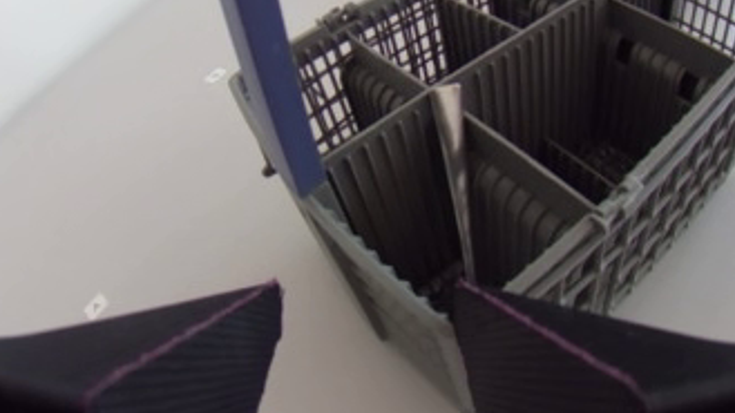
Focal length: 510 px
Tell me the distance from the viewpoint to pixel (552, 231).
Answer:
17.2 centimetres.
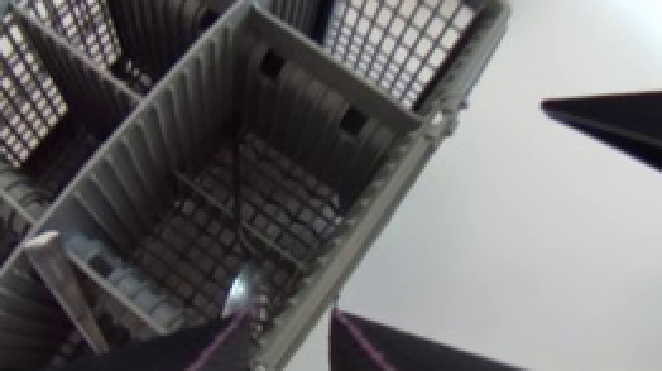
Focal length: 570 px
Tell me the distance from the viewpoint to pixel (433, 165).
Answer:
30.3 centimetres.
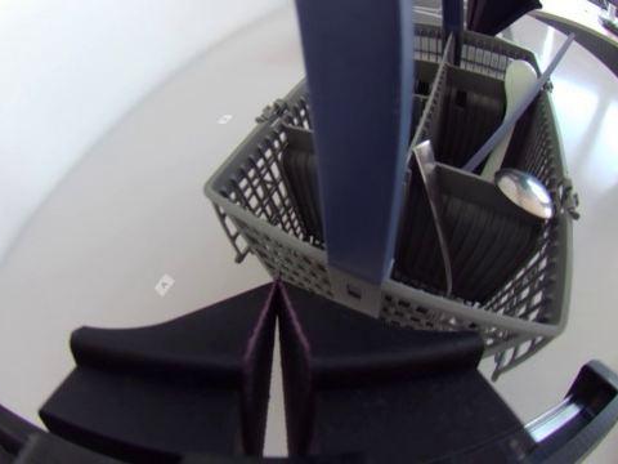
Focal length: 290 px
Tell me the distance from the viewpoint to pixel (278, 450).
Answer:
15.2 centimetres.
